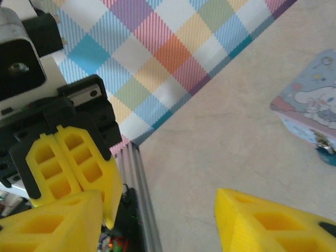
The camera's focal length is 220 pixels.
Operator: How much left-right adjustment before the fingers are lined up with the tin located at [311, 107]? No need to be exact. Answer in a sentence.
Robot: The horizontal offset in the image from the tool tip to the tin located at [311, 107] is 21 cm right.
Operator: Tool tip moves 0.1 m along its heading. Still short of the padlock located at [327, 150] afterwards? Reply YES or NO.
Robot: YES
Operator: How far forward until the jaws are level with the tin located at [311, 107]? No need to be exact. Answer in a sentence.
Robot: Only counting the approach direction, the tin located at [311, 107] is forward of the fingertip plane by 21 cm.
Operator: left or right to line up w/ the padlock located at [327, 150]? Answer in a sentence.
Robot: The side of the gripper that the padlock located at [327, 150] is on is the right.
